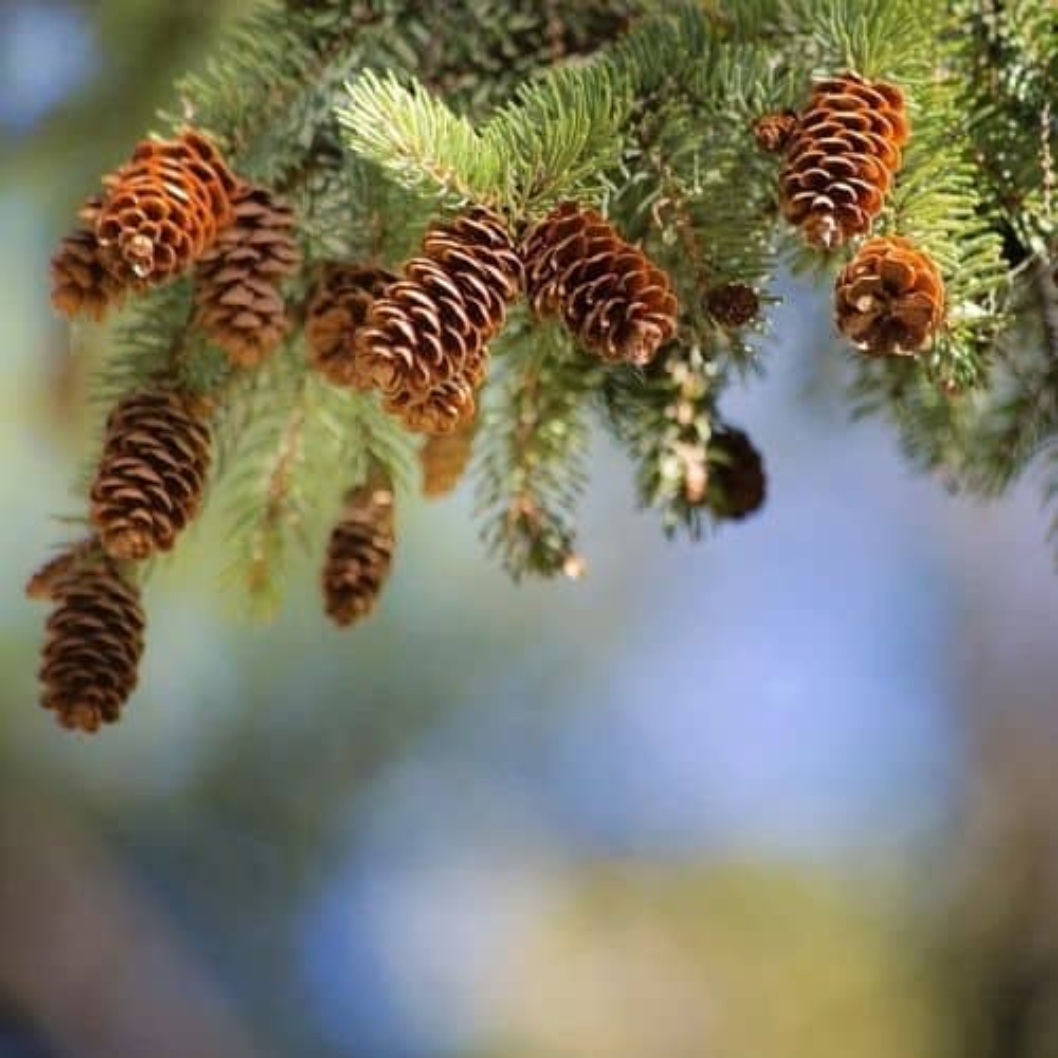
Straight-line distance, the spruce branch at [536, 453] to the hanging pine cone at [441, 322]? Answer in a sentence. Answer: The spruce branch at [536, 453] and the hanging pine cone at [441, 322] are 16.2 centimetres apart.
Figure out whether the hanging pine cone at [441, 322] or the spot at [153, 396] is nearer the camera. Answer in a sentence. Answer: Looking at the spot at [153, 396] and the hanging pine cone at [441, 322], what sits nearer the lens is the hanging pine cone at [441, 322].
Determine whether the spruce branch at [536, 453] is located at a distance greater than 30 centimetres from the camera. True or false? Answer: true
